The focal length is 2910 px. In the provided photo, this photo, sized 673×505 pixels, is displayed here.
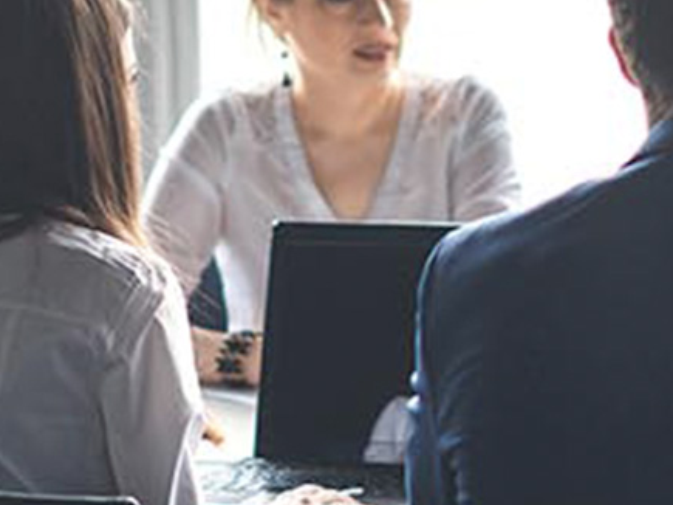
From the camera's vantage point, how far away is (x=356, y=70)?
348 centimetres

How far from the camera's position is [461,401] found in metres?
1.82

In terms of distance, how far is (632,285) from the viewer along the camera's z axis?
5.73 ft

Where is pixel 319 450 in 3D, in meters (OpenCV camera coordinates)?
(-0.01, 0.18, 2.64)

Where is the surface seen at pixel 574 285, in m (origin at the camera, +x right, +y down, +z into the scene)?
(0.14, 0.02, 1.76)

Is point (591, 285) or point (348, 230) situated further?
point (348, 230)

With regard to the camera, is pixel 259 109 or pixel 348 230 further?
pixel 259 109

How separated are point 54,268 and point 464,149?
1.43 m

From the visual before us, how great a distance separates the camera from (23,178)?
2157mm

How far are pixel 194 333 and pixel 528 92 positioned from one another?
127cm

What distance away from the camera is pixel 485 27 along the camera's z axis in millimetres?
4363

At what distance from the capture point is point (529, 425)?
1.78 m

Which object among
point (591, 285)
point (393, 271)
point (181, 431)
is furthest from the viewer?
point (393, 271)

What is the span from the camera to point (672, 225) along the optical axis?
1744 millimetres

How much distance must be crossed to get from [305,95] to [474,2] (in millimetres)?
886

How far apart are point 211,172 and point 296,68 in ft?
0.53

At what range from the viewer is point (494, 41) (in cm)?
436

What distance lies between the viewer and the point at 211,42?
4531 mm

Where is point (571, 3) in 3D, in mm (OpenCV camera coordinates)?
(352, -372, 4346)

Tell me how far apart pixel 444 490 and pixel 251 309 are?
63.5 inches

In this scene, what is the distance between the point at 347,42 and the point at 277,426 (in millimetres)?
908

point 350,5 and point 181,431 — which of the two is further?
point 350,5

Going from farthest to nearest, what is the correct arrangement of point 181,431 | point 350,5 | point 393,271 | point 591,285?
point 350,5 → point 393,271 → point 181,431 → point 591,285
